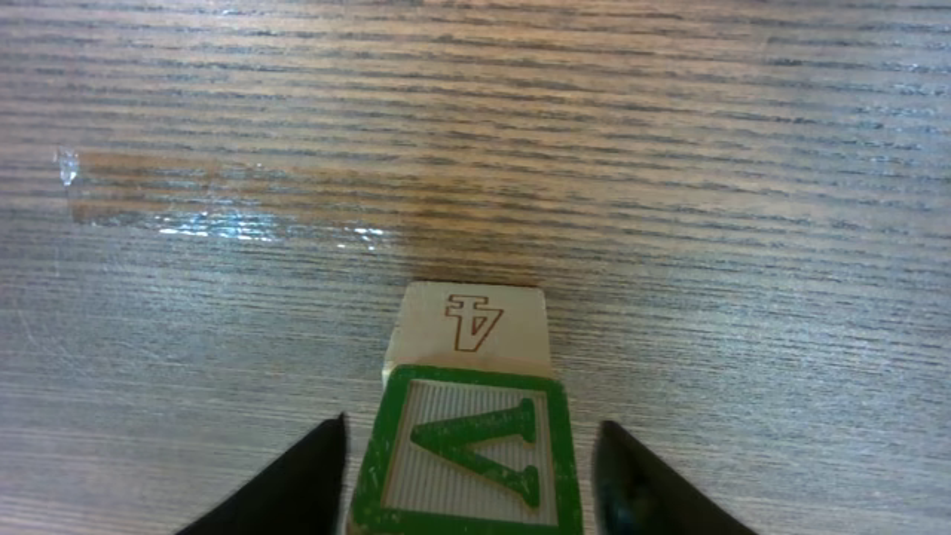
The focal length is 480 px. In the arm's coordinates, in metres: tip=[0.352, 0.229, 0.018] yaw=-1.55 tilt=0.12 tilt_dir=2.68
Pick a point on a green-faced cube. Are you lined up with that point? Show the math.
Green-faced cube: at (467, 473)
Going straight down, the gripper lands at: (477, 346)
Gap right in the picture ≈ 0.001 m
Gap up in the picture ≈ 0.021 m (measured in the arm's xy plane; from this camera angle, the point appears below the landing spot)
Picture right, in the arm's axes = (cos(yaw), sin(yaw)) = (cos(-1.55), sin(-1.55)) = (0.021, -1.000)
Picture up, in the arm's axes = (-sin(yaw), cos(yaw)) = (1.000, 0.021)
Move = gap right × picture right + gap up × picture up = 0.001 × (0.021, -1.000) + 0.021 × (1.000, 0.021) = (0.021, -0.001) m
Target = tip + move = (0.352, 0.229) + (0.021, -0.001) = (0.373, 0.228) m
Length of the move = √(0.021² + (-0.001)²) = 0.021 m
Lined up (within 0.02 m)? 0.021 ≥ 0.02, so no
